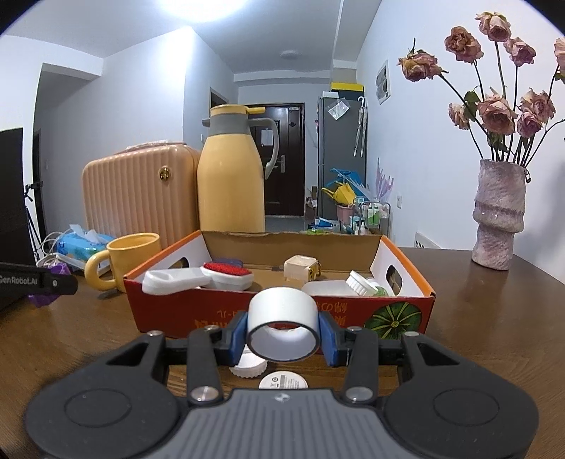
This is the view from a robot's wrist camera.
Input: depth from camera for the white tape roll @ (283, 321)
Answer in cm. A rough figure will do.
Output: 12
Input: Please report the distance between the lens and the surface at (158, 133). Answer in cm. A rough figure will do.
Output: 243
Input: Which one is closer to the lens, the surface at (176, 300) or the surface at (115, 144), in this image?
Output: surface at (176, 300)
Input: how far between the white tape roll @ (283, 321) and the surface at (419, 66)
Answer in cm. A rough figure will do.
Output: 44
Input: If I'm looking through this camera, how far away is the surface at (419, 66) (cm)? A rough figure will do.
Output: 30
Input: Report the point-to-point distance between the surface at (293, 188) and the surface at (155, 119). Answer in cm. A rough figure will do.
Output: 273
